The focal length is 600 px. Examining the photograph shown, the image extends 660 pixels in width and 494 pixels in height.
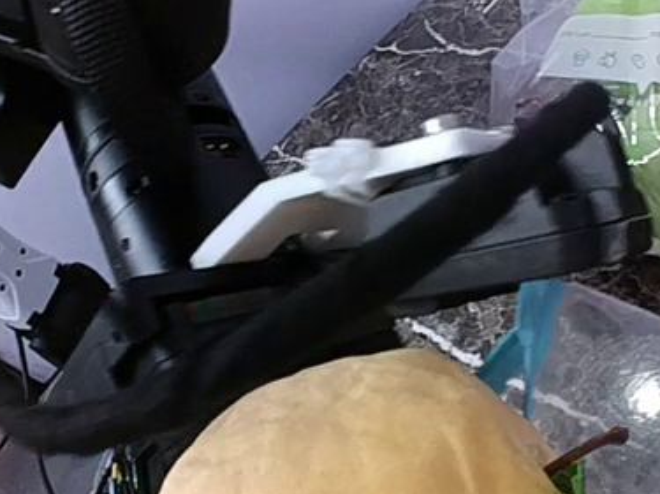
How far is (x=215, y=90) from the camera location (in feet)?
0.625

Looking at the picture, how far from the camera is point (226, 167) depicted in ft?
0.561

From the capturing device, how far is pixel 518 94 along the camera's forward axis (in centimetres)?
26.6

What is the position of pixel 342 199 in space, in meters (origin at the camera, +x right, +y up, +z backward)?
(0.002, 0.009, -0.118)

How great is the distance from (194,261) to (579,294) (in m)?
0.231

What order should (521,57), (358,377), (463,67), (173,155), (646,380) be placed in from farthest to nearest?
(463,67) > (521,57) > (646,380) > (173,155) > (358,377)

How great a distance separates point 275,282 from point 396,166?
0.044 m

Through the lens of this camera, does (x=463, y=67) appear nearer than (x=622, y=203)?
No

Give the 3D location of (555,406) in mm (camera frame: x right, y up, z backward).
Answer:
(110, -79, -274)

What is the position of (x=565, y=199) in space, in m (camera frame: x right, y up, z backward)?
(0.038, 0.008, -0.093)

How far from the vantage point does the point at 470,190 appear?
0.088 metres

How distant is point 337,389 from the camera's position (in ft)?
0.280

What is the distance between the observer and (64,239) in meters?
0.697

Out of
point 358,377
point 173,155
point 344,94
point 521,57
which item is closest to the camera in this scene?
point 358,377

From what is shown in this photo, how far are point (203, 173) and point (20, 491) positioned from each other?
2.251ft

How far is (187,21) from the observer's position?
13.8 centimetres

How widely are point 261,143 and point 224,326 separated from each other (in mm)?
609

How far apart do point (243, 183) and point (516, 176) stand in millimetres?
99

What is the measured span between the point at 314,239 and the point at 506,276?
0.050 meters

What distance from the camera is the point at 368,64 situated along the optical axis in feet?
2.117

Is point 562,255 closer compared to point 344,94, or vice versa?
point 562,255

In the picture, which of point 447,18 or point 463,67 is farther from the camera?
point 447,18

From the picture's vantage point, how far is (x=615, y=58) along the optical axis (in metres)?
0.225
